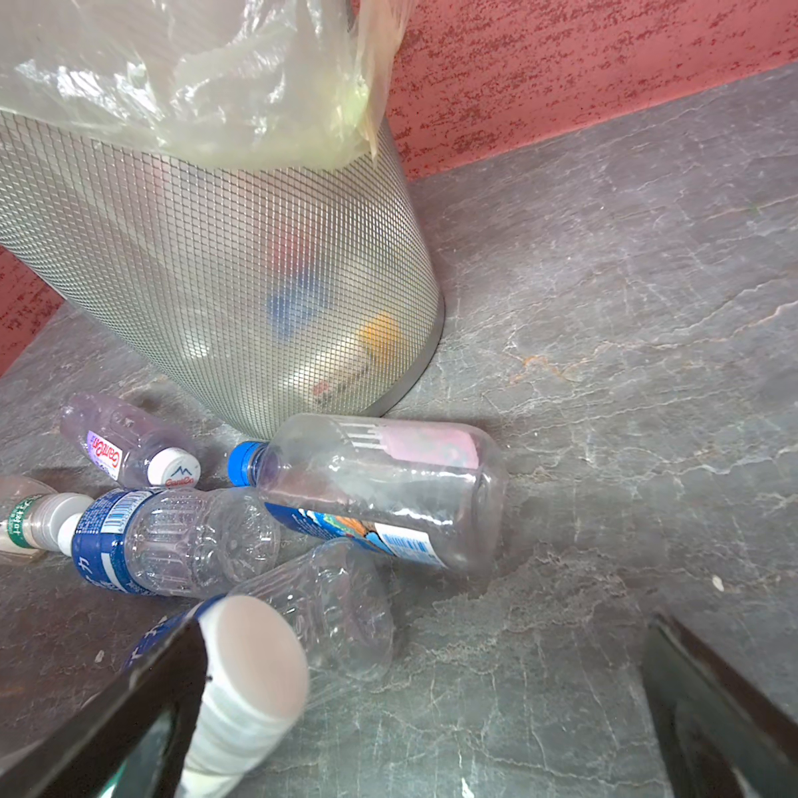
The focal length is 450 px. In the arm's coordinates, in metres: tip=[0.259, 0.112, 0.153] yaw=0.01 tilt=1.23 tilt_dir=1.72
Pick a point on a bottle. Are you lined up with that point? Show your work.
Bottle: pixel (392, 483)
Spot straight below the gripper: (540, 734)
Gap right in the picture ~ -0.044 m
Gap up in the picture ~ 0.090 m
Picture right, in the arm's axes = (cos(yaw), sin(yaw)) = (cos(0.01), sin(0.01)) = (1.000, 0.010)
Picture up, in the arm's axes = (-sin(yaw), cos(yaw)) = (-0.010, 1.000)
Move = gap right * picture right + gap up * picture up = -0.044 * (1.000, 0.010) + 0.090 * (-0.010, 1.000) = (-0.045, 0.090) m
New position = tip + move = (0.259, 0.112) + (-0.045, 0.090) = (0.214, 0.202) m
Distance to move = sqrt((-0.045)**2 + 0.090**2) = 0.101 m
Lined up (within 0.02 m)? 0.101 >= 0.02, so no
